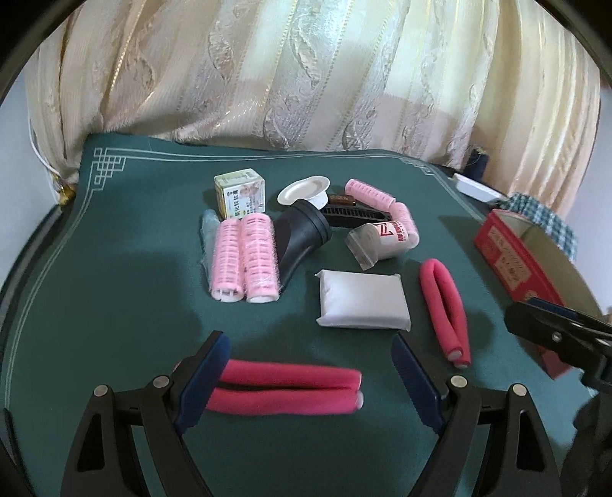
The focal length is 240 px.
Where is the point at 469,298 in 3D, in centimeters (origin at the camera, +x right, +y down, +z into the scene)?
(17.3, 3.3, 21.1)

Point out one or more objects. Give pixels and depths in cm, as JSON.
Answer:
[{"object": "white sachet", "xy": [364, 300], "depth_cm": 18.0}, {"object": "small box", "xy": [241, 193], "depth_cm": 25.0}, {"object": "folded hot-pink foam roller", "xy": [283, 394], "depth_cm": 12.5}, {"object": "curtain", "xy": [306, 77], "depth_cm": 30.2}, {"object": "black nozzle", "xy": [302, 237], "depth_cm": 20.2}, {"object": "green mat", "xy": [115, 268], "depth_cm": 19.6}]

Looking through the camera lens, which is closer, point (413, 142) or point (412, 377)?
point (412, 377)

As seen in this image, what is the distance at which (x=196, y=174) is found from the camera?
350mm

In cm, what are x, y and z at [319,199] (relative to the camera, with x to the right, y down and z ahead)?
(1.2, -8.0, 26.5)

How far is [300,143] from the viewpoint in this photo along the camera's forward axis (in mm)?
437

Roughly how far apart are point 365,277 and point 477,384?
0.466ft

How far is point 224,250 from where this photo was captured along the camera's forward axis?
7.18 inches

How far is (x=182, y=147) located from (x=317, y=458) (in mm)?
513

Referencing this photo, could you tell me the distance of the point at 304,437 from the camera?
120 mm

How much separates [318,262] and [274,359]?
105mm

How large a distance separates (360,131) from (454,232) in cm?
29.6

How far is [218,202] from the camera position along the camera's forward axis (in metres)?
0.26

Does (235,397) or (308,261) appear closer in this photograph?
(235,397)

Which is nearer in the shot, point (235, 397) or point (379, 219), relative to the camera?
point (235, 397)

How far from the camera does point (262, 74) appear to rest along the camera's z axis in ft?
1.00

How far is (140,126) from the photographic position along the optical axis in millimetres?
286

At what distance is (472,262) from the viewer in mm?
256
